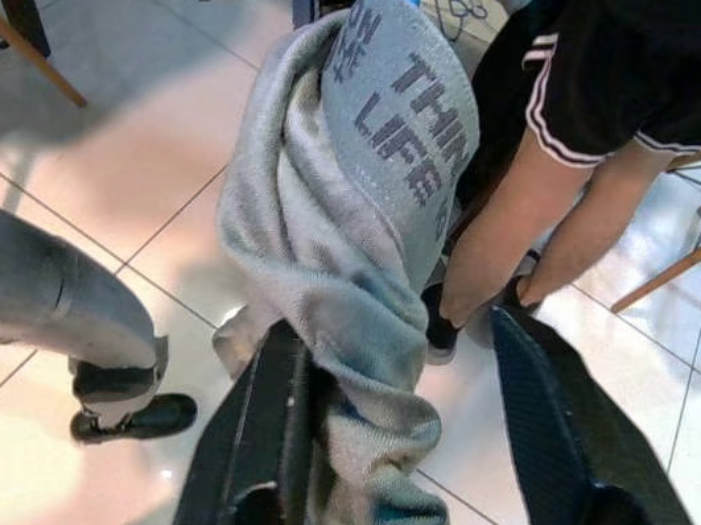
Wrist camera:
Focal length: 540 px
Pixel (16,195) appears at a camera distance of 965 mm.
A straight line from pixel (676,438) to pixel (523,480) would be 1129 mm long.
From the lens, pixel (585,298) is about 1083 mm away.
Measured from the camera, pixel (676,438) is 1001 mm away.
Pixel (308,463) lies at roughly 81 mm from the camera.
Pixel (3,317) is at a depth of 384 mm.
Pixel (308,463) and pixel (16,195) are 1078 mm apart.
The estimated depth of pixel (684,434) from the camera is 1008 mm.
